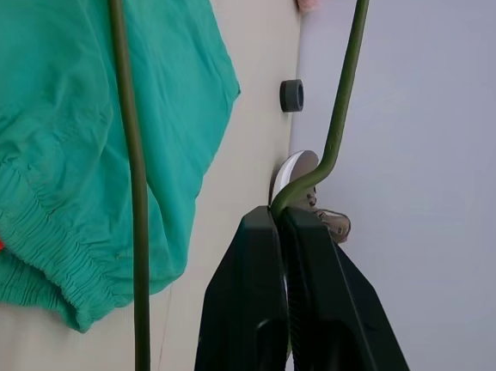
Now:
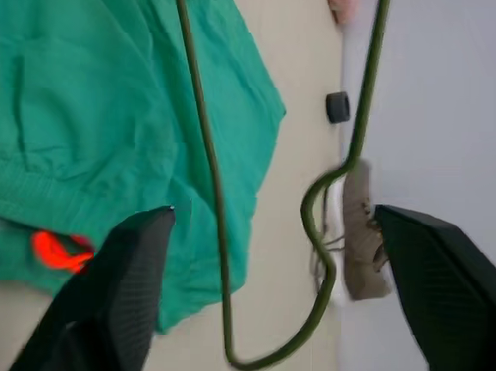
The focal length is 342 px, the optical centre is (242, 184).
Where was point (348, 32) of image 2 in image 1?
[308, 20]
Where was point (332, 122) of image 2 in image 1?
[285, 110]
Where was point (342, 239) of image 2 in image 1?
hidden
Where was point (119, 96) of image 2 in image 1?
[38, 36]
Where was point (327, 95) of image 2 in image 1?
[283, 82]
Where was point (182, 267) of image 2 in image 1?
[111, 252]
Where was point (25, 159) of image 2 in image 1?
out of view
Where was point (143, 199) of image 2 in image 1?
[66, 171]
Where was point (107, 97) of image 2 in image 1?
[21, 34]
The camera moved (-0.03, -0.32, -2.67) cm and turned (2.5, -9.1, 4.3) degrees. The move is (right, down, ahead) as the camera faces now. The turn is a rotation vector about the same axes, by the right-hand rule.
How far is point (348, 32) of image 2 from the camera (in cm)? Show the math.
Match in image 1: (308, 20)
Lens distortion: small
Without the rotation = (308, 20) rotated by (-2.5, 9.1, -4.3) degrees = (352, 25)
Parallax in y = 25 - 32 = -7 px, too small to triangulate
Estimated depth ≈ 80.6 cm
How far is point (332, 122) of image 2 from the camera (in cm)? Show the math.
Match in image 1: (285, 110)
Lens distortion: small
Without the rotation = (285, 110) rotated by (-2.5, 9.1, -4.3) degrees = (336, 118)
Parallax in x = 336 - 332 = 4 px, too small to triangulate
Estimated depth ≈ 72.9 cm
